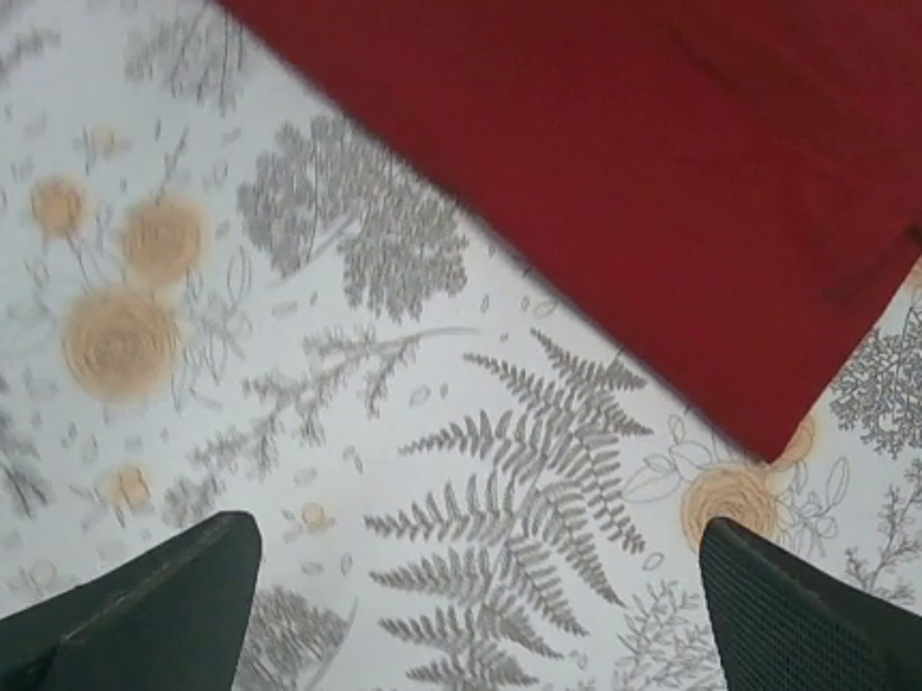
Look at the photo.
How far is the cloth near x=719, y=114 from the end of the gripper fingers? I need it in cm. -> About 26.1 centimetres.
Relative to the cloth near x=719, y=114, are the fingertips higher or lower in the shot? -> Lower.
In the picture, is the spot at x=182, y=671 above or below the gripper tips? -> Below.
